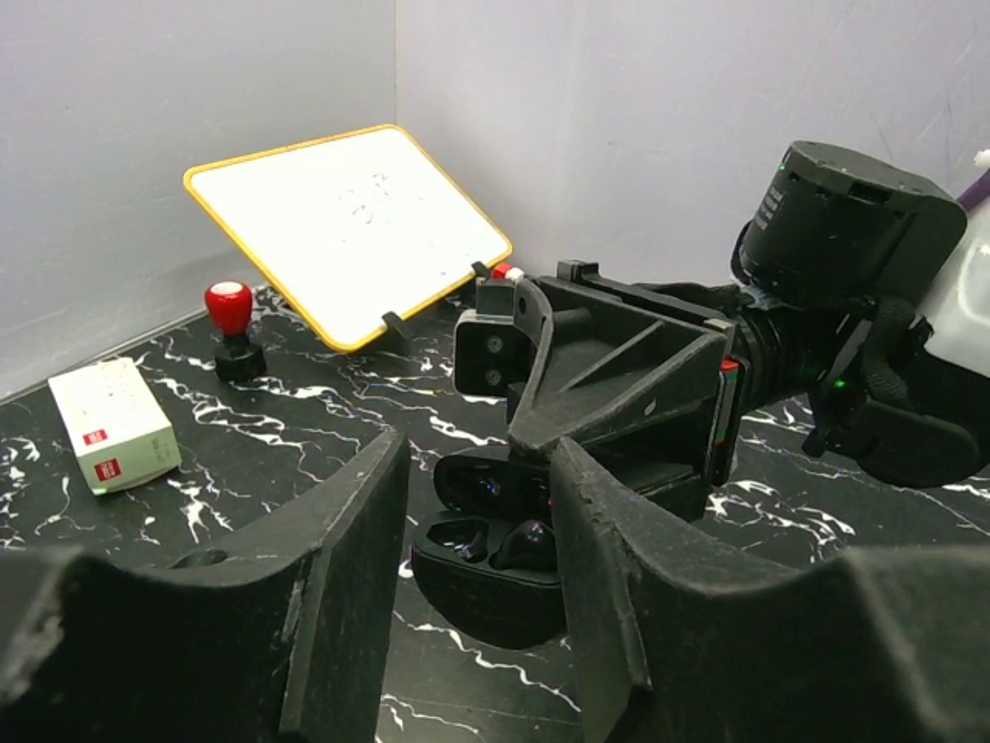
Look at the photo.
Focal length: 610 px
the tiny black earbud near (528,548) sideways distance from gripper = right: 1.3 centimetres
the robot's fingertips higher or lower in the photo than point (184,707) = higher
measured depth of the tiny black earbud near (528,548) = 15.4 centimetres
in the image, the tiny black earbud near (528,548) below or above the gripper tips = below
